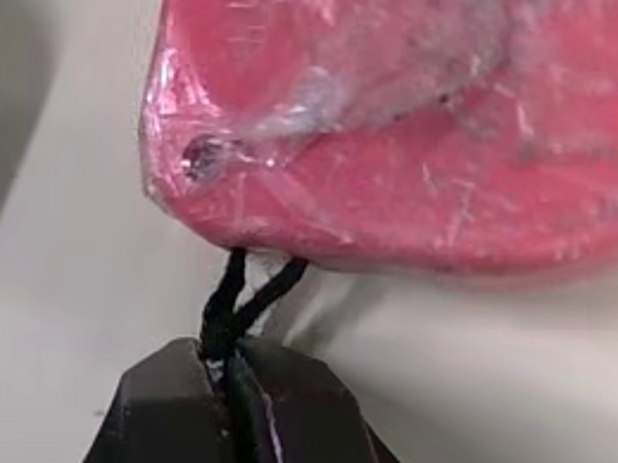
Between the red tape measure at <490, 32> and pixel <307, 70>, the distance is 16 mm.
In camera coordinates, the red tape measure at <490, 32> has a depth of 85 mm.
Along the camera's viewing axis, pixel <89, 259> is 105 mm out.
